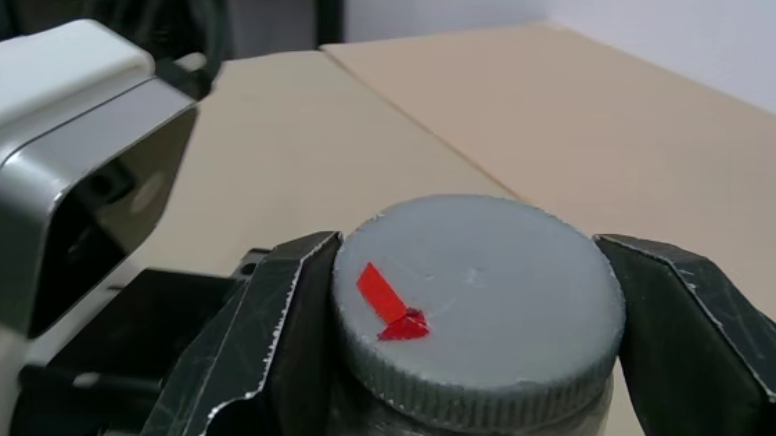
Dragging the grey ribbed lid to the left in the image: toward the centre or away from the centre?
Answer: toward the centre
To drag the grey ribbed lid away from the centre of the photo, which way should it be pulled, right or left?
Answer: right
